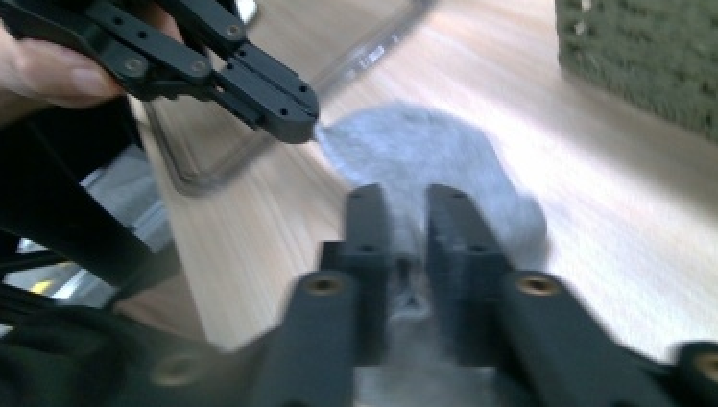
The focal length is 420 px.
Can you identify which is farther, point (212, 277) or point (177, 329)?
point (177, 329)

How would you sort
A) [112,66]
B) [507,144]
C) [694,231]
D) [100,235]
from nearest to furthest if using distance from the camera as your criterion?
[694,231] < [112,66] < [507,144] < [100,235]

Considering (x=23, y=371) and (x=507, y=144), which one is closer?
(x=507, y=144)

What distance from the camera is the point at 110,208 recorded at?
1554 mm

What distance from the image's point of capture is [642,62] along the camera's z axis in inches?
5.53

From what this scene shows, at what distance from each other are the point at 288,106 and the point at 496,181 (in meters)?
0.084

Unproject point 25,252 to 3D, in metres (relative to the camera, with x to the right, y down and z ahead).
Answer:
(-1.041, 0.153, 1.315)

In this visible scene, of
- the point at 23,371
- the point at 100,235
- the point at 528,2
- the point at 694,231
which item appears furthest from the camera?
the point at 100,235

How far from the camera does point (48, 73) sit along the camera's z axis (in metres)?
0.154

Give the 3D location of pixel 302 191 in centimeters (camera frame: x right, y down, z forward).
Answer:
(-2.9, -0.6, 21.2)

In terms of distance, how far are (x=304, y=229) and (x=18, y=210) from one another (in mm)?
375

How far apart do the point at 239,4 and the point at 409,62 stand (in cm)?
19.0

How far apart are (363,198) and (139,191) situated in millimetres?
1637

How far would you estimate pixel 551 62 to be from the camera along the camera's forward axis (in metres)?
0.184

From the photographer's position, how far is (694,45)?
121mm

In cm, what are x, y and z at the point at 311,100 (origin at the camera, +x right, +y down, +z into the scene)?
(-1.8, -4.0, 16.2)

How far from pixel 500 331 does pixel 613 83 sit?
0.438ft

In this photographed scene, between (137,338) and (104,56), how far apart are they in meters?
0.227

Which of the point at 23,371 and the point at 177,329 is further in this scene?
the point at 177,329

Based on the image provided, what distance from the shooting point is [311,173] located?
0.215m

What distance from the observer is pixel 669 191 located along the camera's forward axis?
0.138 meters

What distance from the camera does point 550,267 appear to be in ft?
0.460

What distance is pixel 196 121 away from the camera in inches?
11.21
